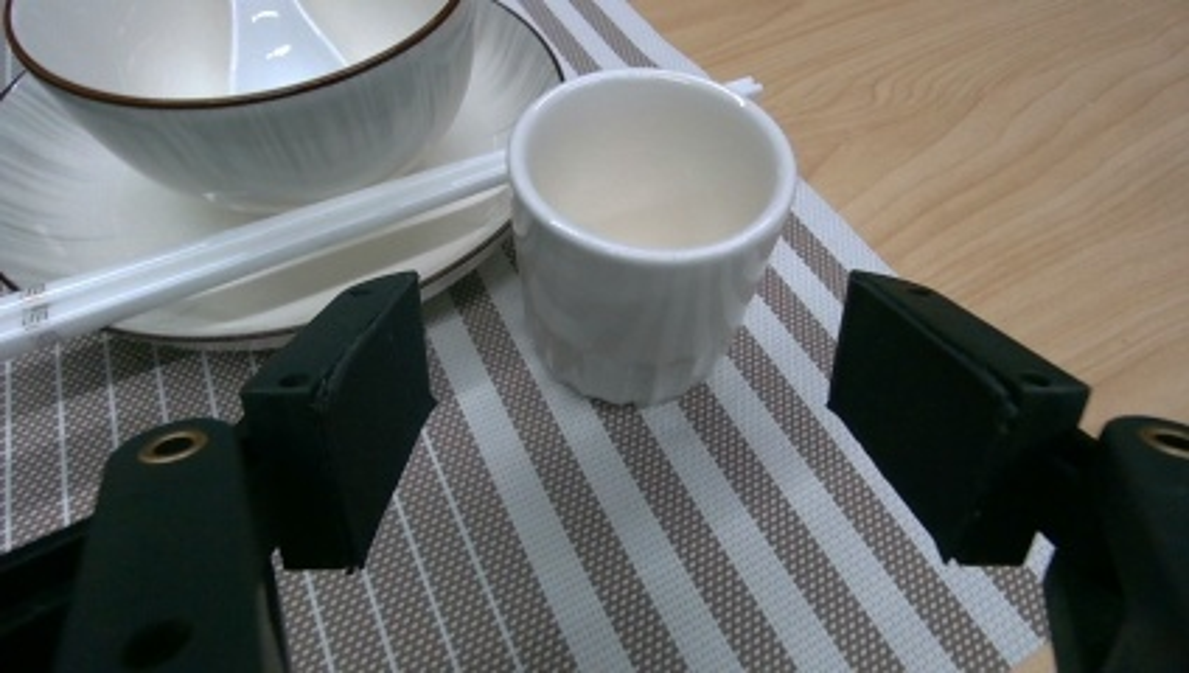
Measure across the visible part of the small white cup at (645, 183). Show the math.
Real size: about 8.5 cm
Opposite edges: (561, 378), (692, 77)
Apparent size = sqrt((692 - 561)^2 + (378 - 77)^2) = 328 px
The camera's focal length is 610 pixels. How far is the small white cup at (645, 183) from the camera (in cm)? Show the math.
Distance from the camera = focal length * real size / apparent size = 610 * 8.5 / 328 = 15.8 cm
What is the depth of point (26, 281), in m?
0.17
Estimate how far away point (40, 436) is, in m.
0.17
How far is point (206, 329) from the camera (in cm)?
16.8
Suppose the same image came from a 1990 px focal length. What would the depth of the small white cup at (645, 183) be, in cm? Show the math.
Distance from the camera = focal length * real size / apparent size = 1990 * 8.5 / 328 = 51.6 cm
